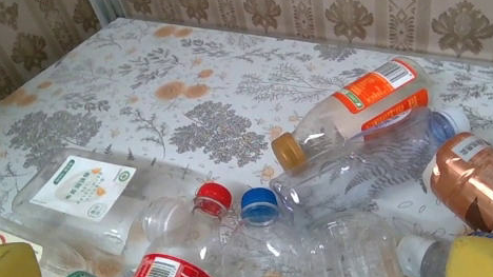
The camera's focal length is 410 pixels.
If the camera image is displayed rotated a half-turn, which side, left or right, would the flat white-label bottle @ [86, 193] be on relative to the copper bottle @ [488, 193]?
Answer:
right
From the viewpoint of someone standing in front of the camera but facing toward the lens, on which side, right or left, does the orange bottle @ [361, 109] sit relative to the copper bottle @ [488, 193]?
Answer:
right
After a quarter turn clockwise of the image, which of the flat white-label bottle @ [86, 193] or the orange bottle @ [361, 109] lies closer to the left edge?
Answer:
the flat white-label bottle
Suppose a camera move to centre the flat white-label bottle @ [86, 193] is too small. Which side of centre will the flat white-label bottle @ [86, 193] still be on, right or left?
Answer:
left
If you spun the picture half a turn, which of the orange bottle @ [361, 109] or the copper bottle @ [488, 193] would sit higher in the frame?
Answer:
the copper bottle
If this photo were printed as a transparency, would the orange bottle @ [361, 109] appear on the right or left when viewed face-down?
Answer:
left
